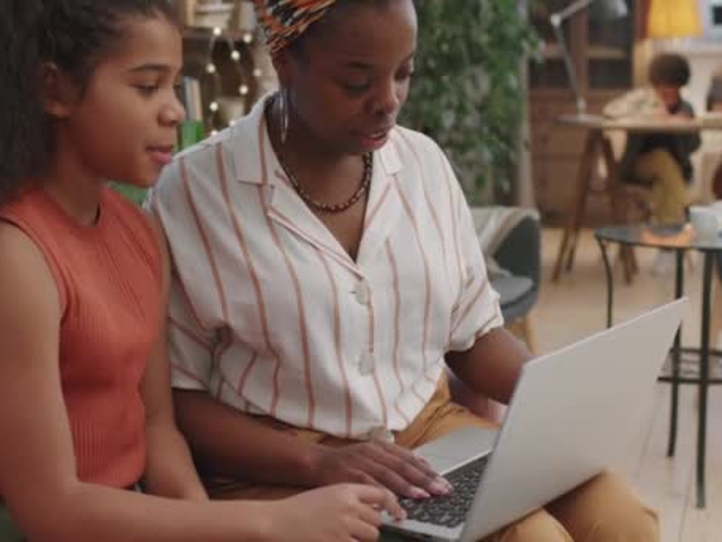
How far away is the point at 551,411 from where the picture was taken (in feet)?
3.74

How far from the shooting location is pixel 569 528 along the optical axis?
136 cm

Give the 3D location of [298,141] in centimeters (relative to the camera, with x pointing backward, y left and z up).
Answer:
(-147, 7, 15)

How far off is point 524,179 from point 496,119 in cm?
172

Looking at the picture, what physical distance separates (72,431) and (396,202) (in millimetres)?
482

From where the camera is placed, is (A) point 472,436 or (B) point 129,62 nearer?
(B) point 129,62

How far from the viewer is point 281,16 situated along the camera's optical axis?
1.38 metres

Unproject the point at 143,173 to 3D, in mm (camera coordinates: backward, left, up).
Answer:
(-1203, 202, 90)

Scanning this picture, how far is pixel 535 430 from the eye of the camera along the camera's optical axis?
1.13m

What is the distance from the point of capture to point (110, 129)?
118 cm

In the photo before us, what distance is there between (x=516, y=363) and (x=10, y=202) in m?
0.65

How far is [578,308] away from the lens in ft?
16.4

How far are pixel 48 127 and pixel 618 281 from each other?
15.0ft

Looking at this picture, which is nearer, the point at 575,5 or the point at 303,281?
the point at 303,281

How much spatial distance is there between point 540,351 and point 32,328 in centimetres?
333

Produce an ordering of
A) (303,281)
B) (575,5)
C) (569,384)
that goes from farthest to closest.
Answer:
(575,5) → (303,281) → (569,384)

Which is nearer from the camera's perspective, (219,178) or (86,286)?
(86,286)

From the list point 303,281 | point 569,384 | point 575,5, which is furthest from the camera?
point 575,5

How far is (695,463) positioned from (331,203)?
6.64 feet

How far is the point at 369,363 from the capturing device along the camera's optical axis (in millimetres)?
1421

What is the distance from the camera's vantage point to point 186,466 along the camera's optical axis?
1.32 meters

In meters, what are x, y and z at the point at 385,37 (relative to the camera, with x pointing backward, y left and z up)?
(-1.34, -0.03, 0.24)

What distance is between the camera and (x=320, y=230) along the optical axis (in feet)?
4.64
